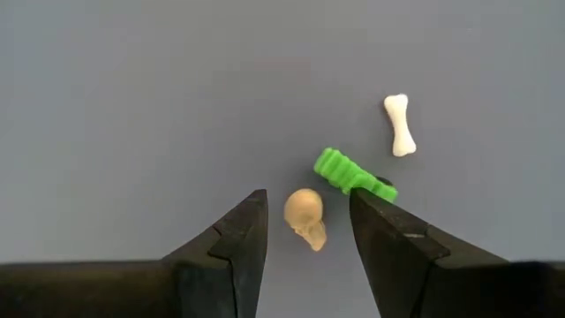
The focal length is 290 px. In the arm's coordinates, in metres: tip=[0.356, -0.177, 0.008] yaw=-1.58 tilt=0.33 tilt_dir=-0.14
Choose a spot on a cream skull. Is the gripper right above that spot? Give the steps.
Cream skull: at (306, 217)
Spot straight below the gripper: (308, 205)
Offset right in the image ≈ 0.000 m
Offset up in the image ≈ -0.004 m
Image right, in the arm's axes = (cos(yaw), sin(yaw)) = (cos(-1.58), sin(-1.58)) = (-0.009, -1.000)
Image up, in the arm's axes = (-sin(yaw), cos(yaw)) = (1.000, -0.009)
Move = offset right * image right + offset up * image up = 0.000 * (-0.009, -1.000) + (-0.004) * (1.000, -0.009) = (-0.004, 0.000) m
Target = tip + move = (0.356, -0.177) + (-0.004, 0.000) = (0.352, -0.177) m
Distance to move = sqrt((-0.004)^2 + 0.000^2) = 0.004 m
Lined up (within 0.02 m)? 0.004 < 0.02, so yes
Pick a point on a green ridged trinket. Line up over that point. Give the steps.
Green ridged trinket: at (349, 173)
Spot straight below the gripper: (308, 205)
Offset right in the image ≈ 0.016 m
Offset up in the image ≈ 0.013 m
Image right, in the arm's axes = (cos(yaw), sin(yaw)) = (cos(-1.58), sin(-1.58)) = (-0.009, -1.000)
Image up, in the arm's axes = (-sin(yaw), cos(yaw)) = (1.000, -0.009)
Move = offset right * image right + offset up * image up = 0.016 * (-0.009, -1.000) + 0.013 * (1.000, -0.009) = (0.013, -0.016) m
Target = tip + move = (0.356, -0.177) + (0.013, -0.016) = (0.369, -0.193) m
Distance to move = sqrt(0.013^2 + (-0.016)^2) = 0.021 m
Already lined up (within 0.02 m)? 0.021 >= 0.02, so no
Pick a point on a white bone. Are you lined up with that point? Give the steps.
White bone: at (400, 125)
Spot straight below the gripper: (308, 205)
Offset right in the image ≈ 0.040 m
Offset up in the image ≈ 0.031 m
Image right, in the arm's axes = (cos(yaw), sin(yaw)) = (cos(-1.58), sin(-1.58)) = (-0.009, -1.000)
Image up, in the arm's axes = (-sin(yaw), cos(yaw)) = (1.000, -0.009)
Move = offset right * image right + offset up * image up = 0.040 * (-0.009, -1.000) + 0.031 * (1.000, -0.009) = (0.031, -0.040) m
Target = tip + move = (0.356, -0.177) + (0.031, -0.040) = (0.387, -0.217) m
Distance to move = sqrt(0.031^2 + (-0.040)^2) = 0.051 m
Lined up (within 0.02 m)? 0.051 >= 0.02, so no
